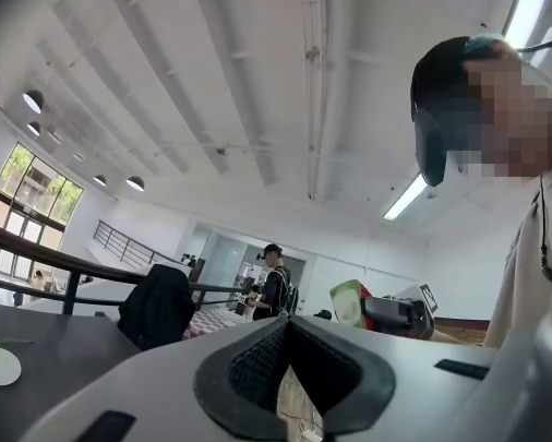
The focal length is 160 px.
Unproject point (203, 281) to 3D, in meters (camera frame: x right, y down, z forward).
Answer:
(-2.654, 2.115, 5.557)

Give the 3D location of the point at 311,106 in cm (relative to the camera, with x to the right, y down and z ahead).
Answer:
(44.8, -156.9, 201.8)

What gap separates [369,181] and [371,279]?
2174 mm

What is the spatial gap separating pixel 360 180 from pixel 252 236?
8.933 ft

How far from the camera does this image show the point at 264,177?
13.083ft

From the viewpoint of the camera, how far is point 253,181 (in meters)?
4.57

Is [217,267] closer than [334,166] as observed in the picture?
No

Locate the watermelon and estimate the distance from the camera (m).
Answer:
(349, 303), 0.203 m

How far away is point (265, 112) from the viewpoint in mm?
2553

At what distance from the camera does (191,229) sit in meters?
4.77

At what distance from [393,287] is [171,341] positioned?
162.93 inches

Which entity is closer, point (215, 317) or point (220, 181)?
point (215, 317)

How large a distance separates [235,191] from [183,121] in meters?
2.17

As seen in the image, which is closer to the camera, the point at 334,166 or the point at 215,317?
the point at 215,317

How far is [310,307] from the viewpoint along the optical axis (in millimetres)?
3408

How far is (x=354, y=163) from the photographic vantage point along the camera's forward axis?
2653mm

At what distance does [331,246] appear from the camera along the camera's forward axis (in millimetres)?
3643

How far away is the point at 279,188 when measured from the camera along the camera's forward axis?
4357mm
